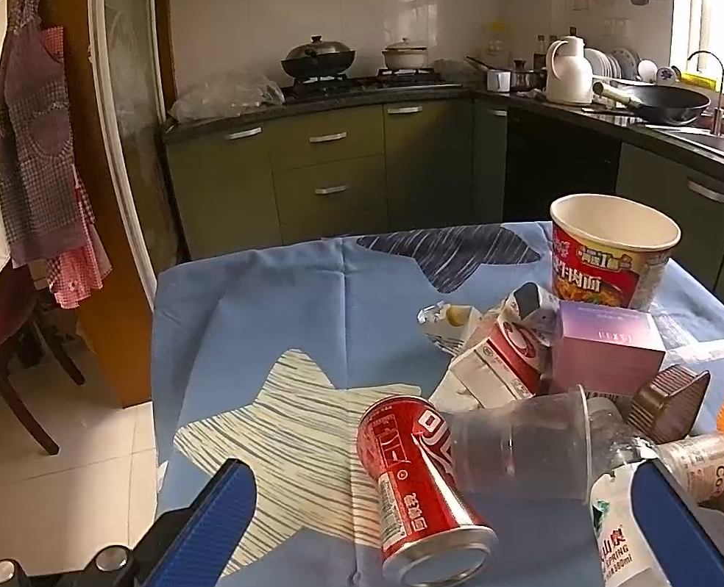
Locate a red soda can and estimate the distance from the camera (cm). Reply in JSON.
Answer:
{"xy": [421, 490], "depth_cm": 20.9}

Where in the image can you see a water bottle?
(630, 556)

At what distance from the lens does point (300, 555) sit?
24.6 cm

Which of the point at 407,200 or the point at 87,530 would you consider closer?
the point at 87,530

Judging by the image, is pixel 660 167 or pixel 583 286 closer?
pixel 583 286

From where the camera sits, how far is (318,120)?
66.17 inches

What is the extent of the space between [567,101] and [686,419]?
1351mm

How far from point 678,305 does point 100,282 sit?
4.394 feet

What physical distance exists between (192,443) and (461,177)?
1.797 metres

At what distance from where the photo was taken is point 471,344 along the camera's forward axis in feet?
1.010

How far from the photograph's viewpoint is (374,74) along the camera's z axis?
2.087 metres

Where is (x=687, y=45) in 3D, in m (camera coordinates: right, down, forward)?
(1.178, -1.020, 1.215)

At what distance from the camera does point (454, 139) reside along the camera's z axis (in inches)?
72.03

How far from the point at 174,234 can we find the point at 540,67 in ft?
5.363

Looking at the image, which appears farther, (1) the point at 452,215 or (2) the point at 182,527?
(1) the point at 452,215

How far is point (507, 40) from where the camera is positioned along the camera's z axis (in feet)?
6.779

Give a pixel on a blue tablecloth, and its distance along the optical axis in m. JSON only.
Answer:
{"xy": [270, 328], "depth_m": 0.465}

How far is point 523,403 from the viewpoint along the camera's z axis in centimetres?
26.3

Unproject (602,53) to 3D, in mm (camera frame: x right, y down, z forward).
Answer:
(878, -971, 1404)

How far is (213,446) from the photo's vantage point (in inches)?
13.17

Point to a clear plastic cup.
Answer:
(520, 449)
